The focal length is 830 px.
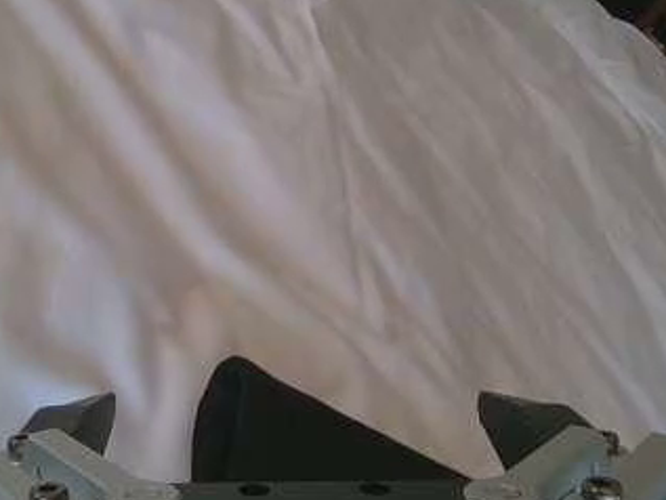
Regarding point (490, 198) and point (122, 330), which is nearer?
point (122, 330)

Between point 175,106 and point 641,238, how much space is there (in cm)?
59.7

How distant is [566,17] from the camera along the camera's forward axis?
165.7cm

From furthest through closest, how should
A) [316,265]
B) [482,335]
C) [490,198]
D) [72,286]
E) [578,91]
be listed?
[578,91], [490,198], [482,335], [316,265], [72,286]

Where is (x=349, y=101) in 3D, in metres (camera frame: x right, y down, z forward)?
(0.010, -0.099, 0.553)

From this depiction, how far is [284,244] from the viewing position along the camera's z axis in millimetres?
403

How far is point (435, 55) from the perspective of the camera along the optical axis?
84.7 centimetres

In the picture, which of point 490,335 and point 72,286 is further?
point 490,335

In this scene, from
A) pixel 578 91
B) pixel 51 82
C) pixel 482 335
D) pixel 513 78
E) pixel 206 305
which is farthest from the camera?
pixel 578 91

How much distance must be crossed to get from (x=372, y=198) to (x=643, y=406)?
0.274m

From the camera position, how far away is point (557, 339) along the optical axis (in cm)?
57.4

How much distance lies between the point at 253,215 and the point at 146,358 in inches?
5.32

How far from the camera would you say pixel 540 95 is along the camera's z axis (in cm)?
102.5

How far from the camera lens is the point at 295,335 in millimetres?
347

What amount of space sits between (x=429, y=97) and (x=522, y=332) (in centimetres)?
26.7

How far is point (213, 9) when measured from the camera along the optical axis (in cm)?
53.3

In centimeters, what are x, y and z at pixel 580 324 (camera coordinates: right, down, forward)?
(17.8, 5.4, 62.3)

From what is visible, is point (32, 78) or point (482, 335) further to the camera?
point (482, 335)

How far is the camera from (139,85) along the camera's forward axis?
16.64 inches

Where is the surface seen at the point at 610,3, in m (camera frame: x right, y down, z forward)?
(1.207, -1.084, 3.715)

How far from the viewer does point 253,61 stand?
51.2cm

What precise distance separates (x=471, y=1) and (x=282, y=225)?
2.884ft

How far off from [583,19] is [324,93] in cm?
127.6
